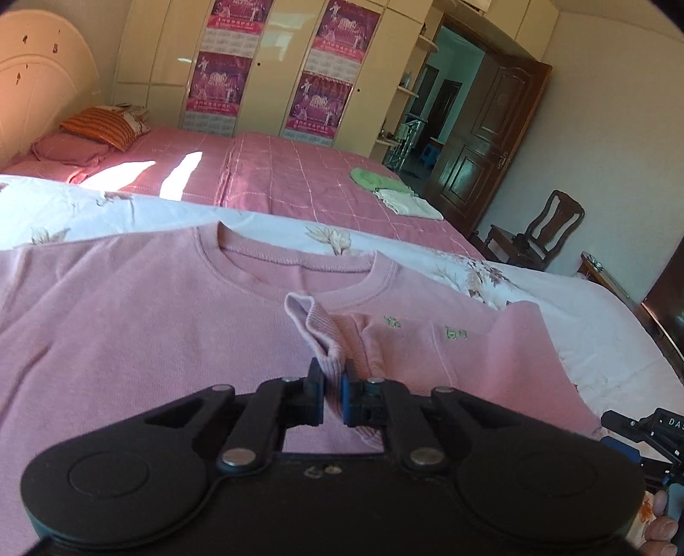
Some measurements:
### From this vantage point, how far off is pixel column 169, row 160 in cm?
116.3

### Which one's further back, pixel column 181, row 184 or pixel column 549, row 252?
pixel column 549, row 252

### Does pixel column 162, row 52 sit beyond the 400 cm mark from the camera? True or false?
false

